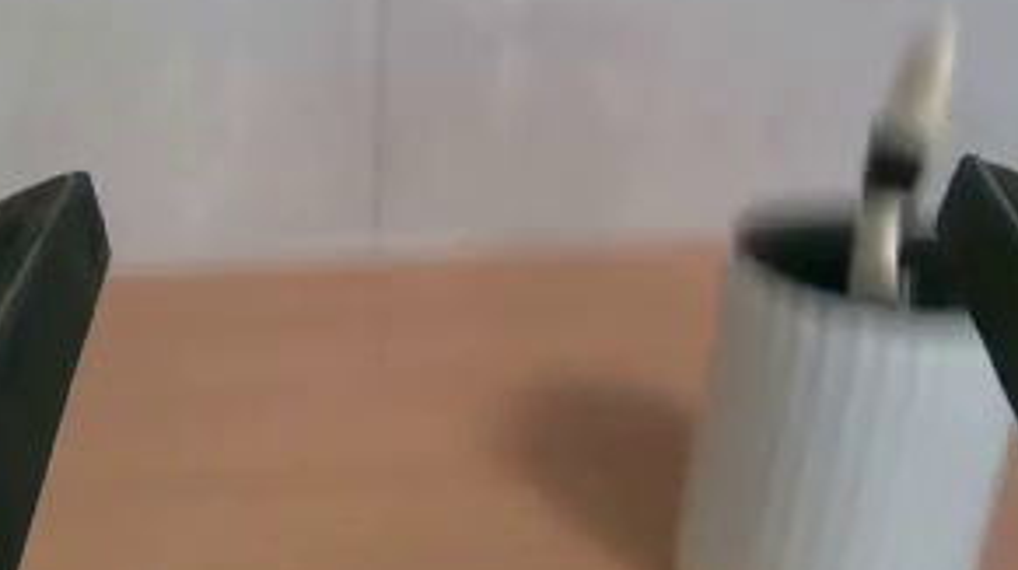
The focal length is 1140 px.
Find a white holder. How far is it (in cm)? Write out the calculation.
Pixel: (855, 428)
Endpoints: (700, 431), (993, 483)
Span in the image = √((993 − 700)² + (483 − 431)²) = 298 px
Physical span ≈ 12.7 cm
Distance from the camera = focal length × physical span / span in the image = 1140 × 12.7 / 298 = 48.6 cm
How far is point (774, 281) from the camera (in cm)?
48.7
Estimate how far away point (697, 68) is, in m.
1.001
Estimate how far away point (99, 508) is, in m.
0.622
